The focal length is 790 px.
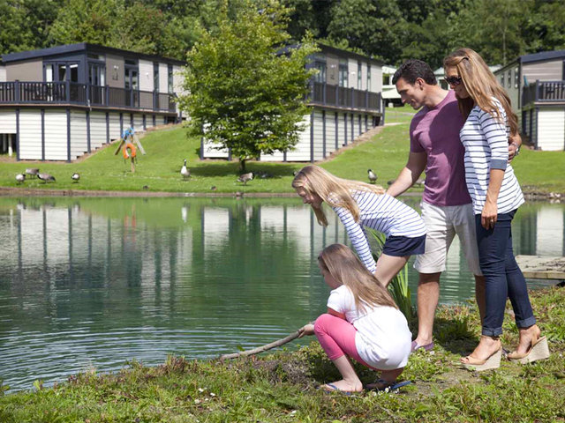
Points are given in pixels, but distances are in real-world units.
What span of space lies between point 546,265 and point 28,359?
20.0 feet

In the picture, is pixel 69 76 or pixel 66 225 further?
pixel 69 76

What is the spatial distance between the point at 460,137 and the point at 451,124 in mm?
239

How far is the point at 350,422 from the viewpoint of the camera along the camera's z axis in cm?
439

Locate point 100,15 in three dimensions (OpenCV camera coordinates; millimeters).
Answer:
(-14889, -16043, 64188)

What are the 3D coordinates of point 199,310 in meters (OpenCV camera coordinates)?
(-0.92, 1.10, 8.74)

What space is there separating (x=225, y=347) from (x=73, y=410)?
2.67m

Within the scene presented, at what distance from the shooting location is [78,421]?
14.1 ft

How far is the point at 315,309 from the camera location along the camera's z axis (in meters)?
8.80

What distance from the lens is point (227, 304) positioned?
914 cm

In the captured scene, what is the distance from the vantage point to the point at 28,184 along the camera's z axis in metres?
31.3

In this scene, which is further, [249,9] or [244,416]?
[249,9]

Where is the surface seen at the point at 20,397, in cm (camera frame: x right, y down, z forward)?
(-160, 114, 479)

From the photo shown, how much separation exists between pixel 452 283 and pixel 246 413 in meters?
6.53

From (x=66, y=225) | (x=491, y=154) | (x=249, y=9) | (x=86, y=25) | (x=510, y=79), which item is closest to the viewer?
(x=491, y=154)

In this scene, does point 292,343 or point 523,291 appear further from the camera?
point 292,343

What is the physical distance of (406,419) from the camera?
4.45 m

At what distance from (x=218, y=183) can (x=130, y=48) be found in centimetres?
3300

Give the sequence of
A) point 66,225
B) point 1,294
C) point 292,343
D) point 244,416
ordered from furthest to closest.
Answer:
point 66,225 → point 1,294 → point 292,343 → point 244,416

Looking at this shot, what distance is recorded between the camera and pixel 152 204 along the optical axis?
25.2 meters

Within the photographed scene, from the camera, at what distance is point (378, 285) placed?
4.83 metres

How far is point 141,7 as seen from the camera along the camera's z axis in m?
67.3

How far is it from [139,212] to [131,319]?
13841mm
